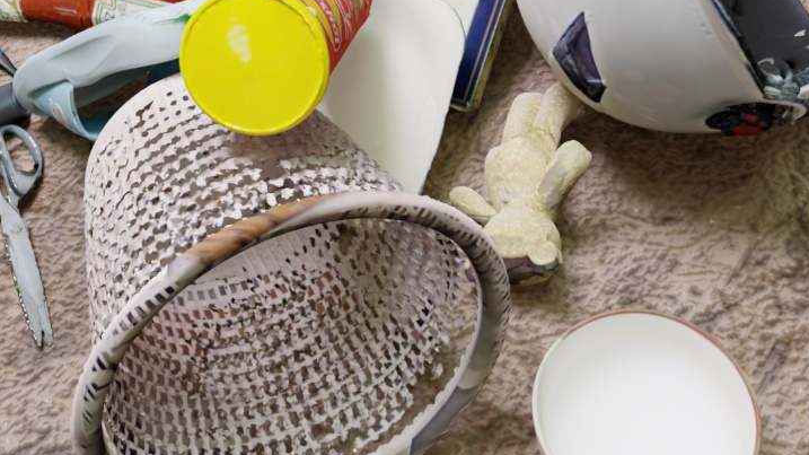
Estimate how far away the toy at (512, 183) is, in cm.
66.2
